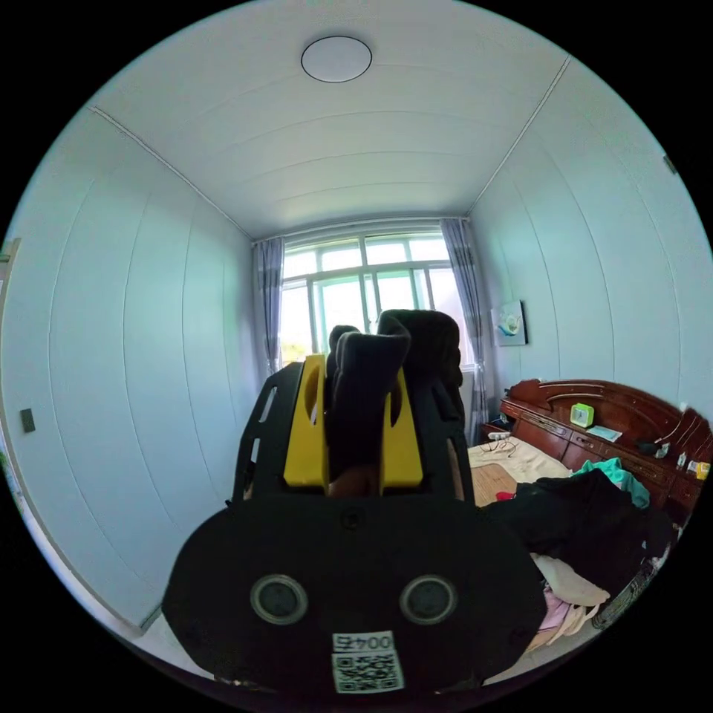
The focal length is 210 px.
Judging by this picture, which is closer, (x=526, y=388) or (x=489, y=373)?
(x=526, y=388)

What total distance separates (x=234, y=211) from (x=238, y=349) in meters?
2.100

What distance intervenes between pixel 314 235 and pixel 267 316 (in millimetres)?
1593

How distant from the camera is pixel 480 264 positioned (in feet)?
8.859

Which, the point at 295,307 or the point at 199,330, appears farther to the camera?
the point at 295,307

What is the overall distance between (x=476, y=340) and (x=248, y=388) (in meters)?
3.402

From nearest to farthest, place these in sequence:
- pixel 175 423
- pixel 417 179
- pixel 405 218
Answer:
pixel 175 423 < pixel 417 179 < pixel 405 218

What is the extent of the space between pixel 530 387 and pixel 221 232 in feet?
14.942

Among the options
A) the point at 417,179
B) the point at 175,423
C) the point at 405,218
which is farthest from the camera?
the point at 405,218

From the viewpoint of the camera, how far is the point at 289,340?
3.417 meters

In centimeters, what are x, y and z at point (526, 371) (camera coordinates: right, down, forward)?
(201.2, 7.1, 203.6)

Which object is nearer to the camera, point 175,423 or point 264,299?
point 175,423

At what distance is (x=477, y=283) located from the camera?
2736 millimetres

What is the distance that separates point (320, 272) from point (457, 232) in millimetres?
2333

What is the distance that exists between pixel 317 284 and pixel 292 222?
116.1 cm

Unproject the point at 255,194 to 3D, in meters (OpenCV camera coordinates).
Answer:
(-1.405, -2.346, 2.106)

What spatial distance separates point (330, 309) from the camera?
10.870ft

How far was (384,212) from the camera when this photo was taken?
2.842 meters

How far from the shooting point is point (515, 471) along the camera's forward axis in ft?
4.288

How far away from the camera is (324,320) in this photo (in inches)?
131.17

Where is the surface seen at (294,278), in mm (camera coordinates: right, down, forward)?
(-1087, -1474, 3312)

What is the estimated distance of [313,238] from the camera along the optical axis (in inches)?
124.22

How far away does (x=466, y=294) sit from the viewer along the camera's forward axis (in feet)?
9.024
